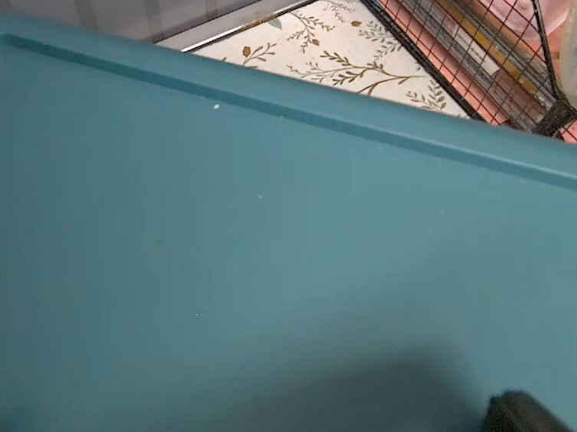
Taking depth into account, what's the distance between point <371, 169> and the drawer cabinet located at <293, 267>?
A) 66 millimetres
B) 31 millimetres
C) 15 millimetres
B)
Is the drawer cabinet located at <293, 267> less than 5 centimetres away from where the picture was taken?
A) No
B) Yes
A)
